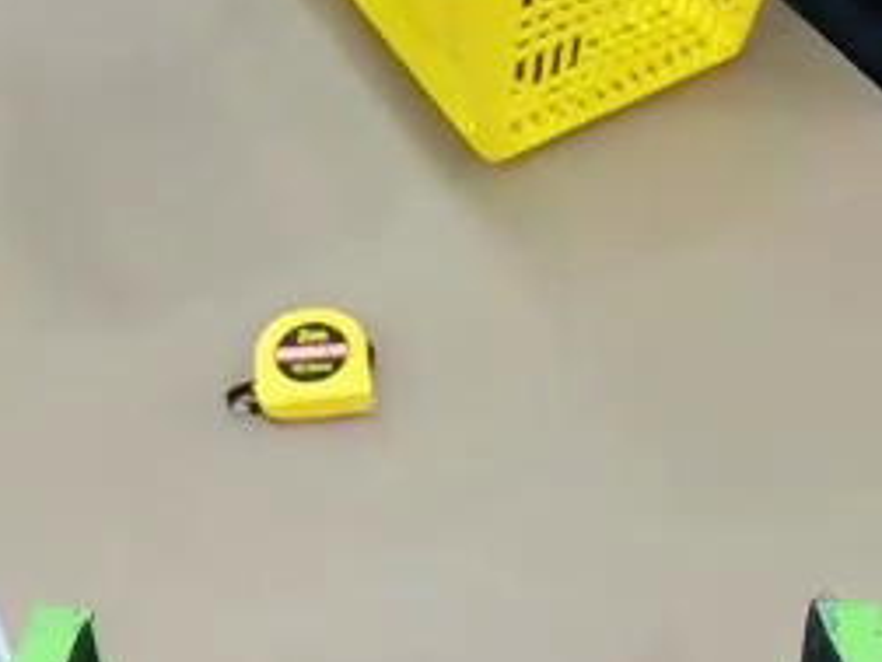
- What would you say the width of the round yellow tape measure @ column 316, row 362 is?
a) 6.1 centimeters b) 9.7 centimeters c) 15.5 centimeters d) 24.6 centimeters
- a)
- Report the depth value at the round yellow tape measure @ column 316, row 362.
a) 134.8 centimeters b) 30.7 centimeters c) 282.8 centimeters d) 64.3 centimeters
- d)
